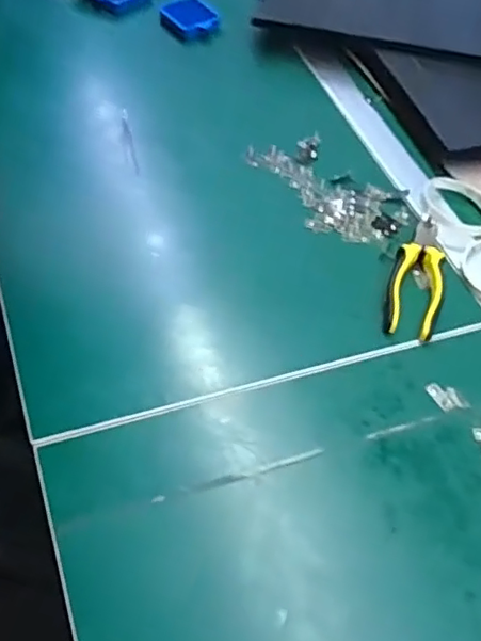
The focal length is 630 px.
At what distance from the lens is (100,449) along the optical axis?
513 millimetres

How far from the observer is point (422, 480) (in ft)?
1.673

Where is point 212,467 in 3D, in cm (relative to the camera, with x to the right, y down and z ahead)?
(-2.3, 12.3, 50.8)

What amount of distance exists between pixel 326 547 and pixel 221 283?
33.5cm

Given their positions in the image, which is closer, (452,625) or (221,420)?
(452,625)

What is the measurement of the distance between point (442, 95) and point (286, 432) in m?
0.472

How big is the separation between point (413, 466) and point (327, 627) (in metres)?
0.152

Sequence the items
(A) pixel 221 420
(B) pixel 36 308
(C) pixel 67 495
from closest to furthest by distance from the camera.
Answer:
(C) pixel 67 495 → (A) pixel 221 420 → (B) pixel 36 308

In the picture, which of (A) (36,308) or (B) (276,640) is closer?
(B) (276,640)

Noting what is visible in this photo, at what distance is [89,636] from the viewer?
0.418 meters

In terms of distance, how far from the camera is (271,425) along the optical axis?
0.540m

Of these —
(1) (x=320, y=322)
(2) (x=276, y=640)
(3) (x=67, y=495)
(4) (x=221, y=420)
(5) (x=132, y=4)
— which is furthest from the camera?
(5) (x=132, y=4)

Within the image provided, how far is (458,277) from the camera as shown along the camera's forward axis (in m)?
0.664

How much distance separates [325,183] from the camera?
2.405 ft

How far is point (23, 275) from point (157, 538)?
0.318m

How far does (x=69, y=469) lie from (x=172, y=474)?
3.31 inches

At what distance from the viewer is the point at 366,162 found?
0.751 m

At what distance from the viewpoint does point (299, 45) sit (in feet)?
2.930

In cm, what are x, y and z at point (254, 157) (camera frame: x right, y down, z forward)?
(1.4, -18.1, 75.1)

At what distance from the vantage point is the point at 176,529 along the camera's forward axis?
483 mm

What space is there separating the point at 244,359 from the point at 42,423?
232 millimetres

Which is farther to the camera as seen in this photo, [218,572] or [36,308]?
[36,308]

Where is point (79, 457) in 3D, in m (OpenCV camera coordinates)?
(-0.134, 0.114, 0.506)
